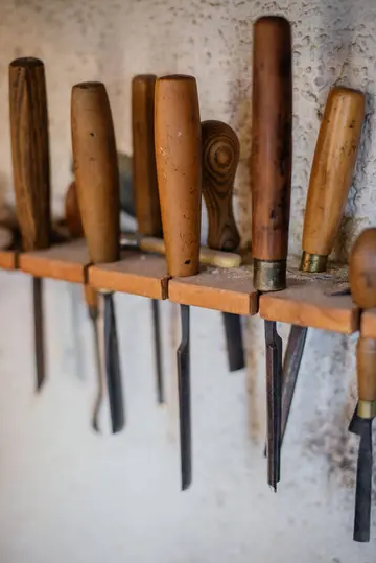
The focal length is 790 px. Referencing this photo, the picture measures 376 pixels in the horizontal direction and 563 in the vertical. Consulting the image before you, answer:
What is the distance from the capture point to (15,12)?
0.73 m

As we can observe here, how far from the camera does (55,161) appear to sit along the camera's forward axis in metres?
0.76

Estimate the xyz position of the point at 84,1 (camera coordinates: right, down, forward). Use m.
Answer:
(-0.09, -0.25, 0.70)

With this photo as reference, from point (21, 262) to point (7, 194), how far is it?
134 mm

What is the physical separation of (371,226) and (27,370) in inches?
16.5

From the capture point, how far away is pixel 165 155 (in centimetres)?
56

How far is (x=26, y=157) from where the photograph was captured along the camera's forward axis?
0.66 m

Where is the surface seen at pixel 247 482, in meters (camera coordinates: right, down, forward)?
(0.06, 0.19, 0.76)

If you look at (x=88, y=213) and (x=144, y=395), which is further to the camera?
(x=144, y=395)

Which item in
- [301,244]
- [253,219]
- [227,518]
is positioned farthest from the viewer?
[227,518]

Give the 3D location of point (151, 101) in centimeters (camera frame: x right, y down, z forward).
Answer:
(-3, -14, 63)

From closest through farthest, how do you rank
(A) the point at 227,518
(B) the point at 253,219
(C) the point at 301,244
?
(B) the point at 253,219 < (C) the point at 301,244 < (A) the point at 227,518

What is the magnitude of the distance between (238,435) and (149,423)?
4.0 inches

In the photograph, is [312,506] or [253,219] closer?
[253,219]

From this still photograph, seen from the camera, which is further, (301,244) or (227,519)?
(227,519)

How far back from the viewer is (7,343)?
857 millimetres

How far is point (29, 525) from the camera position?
35.4 inches

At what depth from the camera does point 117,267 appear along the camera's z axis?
25.1 inches

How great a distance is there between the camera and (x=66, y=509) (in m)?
0.87

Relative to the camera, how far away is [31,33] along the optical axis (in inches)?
28.7

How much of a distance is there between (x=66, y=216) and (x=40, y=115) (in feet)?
0.35

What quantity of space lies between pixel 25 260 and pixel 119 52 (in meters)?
0.20

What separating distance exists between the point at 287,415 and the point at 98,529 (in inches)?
12.5
